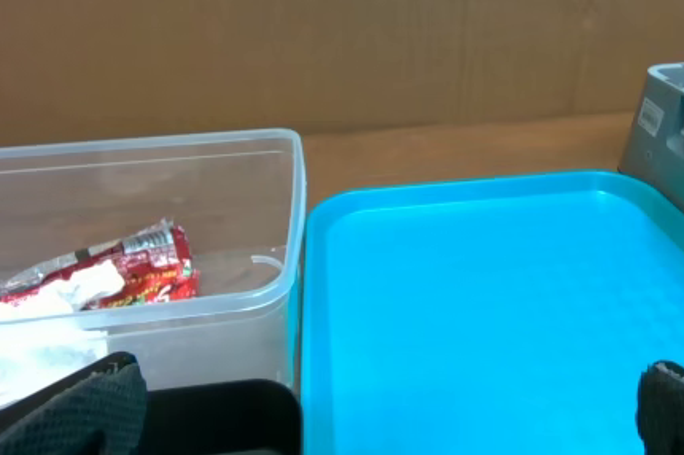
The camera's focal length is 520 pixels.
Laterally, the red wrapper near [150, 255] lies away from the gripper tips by 17 centimeters left.
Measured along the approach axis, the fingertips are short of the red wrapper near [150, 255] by 23 centimeters.
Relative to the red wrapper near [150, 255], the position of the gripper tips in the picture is lower.
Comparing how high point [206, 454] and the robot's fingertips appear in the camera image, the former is lower.
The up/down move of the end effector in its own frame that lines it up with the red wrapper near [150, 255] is 12 centimeters down.
